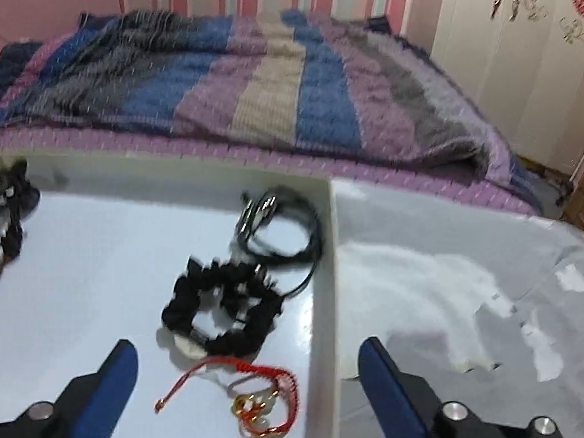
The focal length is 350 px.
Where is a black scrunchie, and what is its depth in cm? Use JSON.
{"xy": [240, 282], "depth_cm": 21.1}
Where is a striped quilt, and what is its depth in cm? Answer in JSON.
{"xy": [318, 84], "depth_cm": 103.3}
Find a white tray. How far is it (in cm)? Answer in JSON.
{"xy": [115, 226], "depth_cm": 26.5}
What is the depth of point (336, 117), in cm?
84.6
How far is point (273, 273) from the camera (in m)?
0.24
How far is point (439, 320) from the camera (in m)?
0.21
